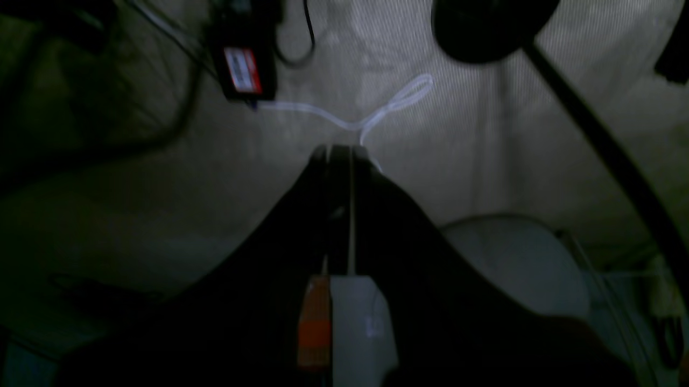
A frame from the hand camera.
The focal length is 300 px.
- How far from the camera would you say pixel <591, 22> is (mm)? Answer in JSON.
- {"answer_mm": 545}
- Estimate depth: pixel <548, 194>. [mm] Answer in JSON.
- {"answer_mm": 941}
- What distance separates pixel <608, 119> from the camera (mm)? Answer in JSON.
- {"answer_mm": 714}
- Which is nearest the camera out of pixel <567, 144> and pixel <365, 24>? Answer in JSON.
- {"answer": "pixel <365, 24>"}
- Estimate how far from the lens pixel <175, 174> is. [mm] Answer in JSON.
- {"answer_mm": 821}
